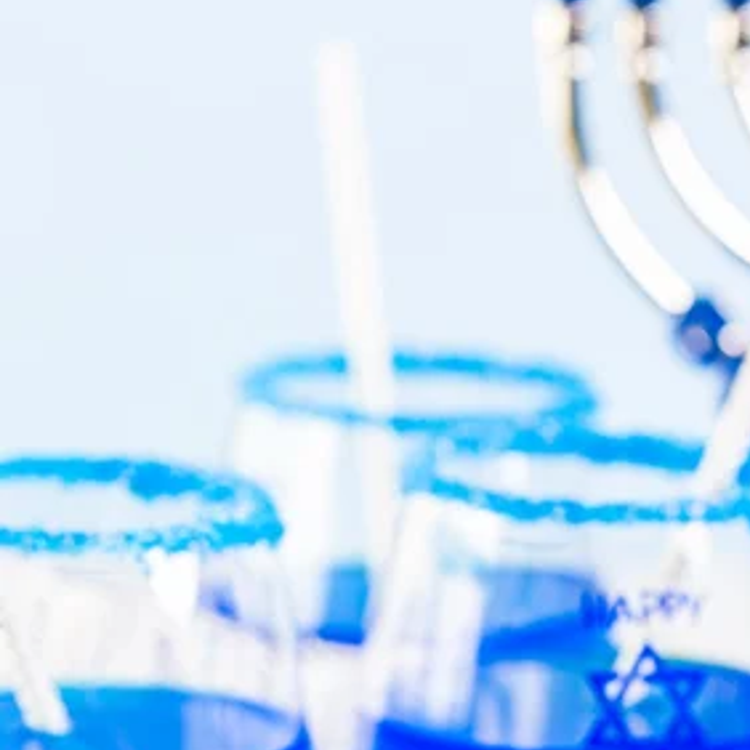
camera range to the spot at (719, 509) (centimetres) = 82.4
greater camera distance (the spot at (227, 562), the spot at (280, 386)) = spot at (280, 386)
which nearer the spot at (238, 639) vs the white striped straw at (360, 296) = spot at (238, 639)
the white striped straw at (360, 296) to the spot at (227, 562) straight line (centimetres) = 15.0
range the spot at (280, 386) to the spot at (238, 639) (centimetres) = 16.3
